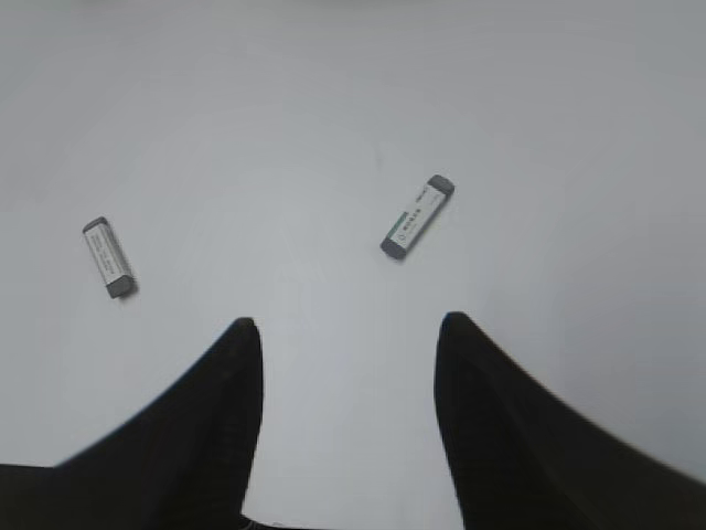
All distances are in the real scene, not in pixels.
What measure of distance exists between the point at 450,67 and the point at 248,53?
151 mm

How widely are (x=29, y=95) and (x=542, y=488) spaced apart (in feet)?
1.574

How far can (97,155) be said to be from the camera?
1.325 feet

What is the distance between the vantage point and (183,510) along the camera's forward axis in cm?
6.9

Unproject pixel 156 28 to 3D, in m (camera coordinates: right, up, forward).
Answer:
(-0.156, 0.169, 0.426)

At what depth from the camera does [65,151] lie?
409mm

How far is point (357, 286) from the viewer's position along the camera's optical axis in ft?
1.147

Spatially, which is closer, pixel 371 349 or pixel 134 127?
pixel 371 349

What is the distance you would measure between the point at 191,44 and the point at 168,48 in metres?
0.019

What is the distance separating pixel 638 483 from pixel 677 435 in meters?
0.291

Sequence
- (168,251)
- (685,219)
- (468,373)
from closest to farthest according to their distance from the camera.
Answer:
(468,373), (685,219), (168,251)

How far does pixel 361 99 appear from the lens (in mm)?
385

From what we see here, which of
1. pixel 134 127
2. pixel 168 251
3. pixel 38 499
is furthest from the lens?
pixel 134 127

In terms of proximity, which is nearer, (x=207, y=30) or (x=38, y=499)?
(x=38, y=499)

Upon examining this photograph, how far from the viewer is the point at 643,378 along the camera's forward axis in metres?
0.312

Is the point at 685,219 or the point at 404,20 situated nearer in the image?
the point at 685,219

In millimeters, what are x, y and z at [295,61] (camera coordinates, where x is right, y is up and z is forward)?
(-45, 135, 401)

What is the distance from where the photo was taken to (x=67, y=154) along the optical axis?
0.408 m

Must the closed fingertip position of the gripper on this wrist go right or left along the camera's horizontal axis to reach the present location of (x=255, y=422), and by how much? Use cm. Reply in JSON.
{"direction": "left", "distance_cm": 2.0}

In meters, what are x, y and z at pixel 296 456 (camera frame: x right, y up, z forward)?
(-0.036, -0.127, 0.327)

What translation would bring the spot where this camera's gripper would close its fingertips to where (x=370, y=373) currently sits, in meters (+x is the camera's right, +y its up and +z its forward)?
(0.010, -0.054, 0.213)

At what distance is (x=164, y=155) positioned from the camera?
0.396m

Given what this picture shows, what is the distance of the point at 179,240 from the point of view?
376mm

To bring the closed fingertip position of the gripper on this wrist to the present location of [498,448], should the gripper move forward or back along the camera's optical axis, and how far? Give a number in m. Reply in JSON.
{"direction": "back", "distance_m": 0.041}

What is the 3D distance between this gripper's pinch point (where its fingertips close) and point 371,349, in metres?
0.220

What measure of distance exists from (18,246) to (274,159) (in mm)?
195

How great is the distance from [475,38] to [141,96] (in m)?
0.250
